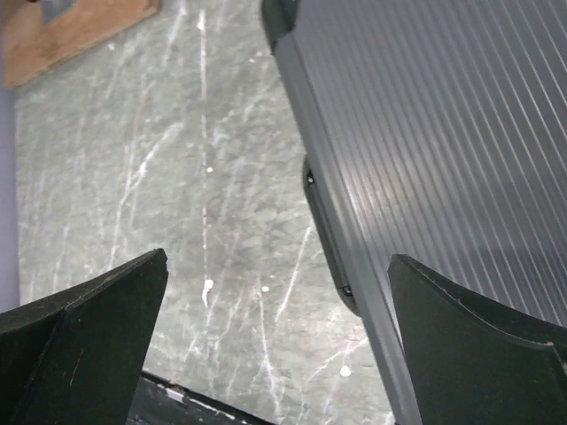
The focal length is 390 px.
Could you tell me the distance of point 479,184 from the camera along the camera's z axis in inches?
7.04

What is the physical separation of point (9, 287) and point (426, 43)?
872mm

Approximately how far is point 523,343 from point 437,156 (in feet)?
0.461

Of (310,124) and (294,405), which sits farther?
(294,405)

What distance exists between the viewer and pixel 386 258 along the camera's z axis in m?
0.206

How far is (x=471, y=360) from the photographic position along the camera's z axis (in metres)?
0.080

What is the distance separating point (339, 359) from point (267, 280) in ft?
0.327

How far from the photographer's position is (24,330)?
0.242 ft

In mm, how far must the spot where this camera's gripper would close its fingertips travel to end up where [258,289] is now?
246

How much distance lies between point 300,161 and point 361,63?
15.0 cm

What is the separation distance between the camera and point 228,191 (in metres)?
0.406

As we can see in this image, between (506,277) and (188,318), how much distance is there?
360 millimetres

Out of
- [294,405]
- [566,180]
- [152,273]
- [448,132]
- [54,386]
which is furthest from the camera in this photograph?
[294,405]

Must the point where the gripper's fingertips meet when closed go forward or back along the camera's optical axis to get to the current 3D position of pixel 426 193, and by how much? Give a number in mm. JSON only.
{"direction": "forward", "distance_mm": 44}

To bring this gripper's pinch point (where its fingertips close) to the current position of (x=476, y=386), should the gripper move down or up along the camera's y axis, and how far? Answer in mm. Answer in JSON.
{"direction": "down", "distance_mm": 18}

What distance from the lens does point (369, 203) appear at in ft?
0.693

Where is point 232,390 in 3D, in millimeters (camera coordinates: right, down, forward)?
(-54, 191, 412)

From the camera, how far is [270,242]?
0.376m

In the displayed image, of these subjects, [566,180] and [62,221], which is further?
[62,221]

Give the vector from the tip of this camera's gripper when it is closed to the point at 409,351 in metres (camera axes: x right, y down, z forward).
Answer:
(0.043, 0.027, -0.027)

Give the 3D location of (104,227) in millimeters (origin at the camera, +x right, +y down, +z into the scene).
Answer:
(-255, 22, 549)

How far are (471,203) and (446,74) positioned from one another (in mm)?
64

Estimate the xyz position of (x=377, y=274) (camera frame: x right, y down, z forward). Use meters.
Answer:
(0.052, 0.034, 0.209)

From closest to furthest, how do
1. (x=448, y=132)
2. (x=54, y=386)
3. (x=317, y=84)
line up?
(x=54, y=386), (x=448, y=132), (x=317, y=84)

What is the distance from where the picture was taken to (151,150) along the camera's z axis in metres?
0.482

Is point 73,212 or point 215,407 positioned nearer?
point 215,407

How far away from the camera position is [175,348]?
18.33 inches
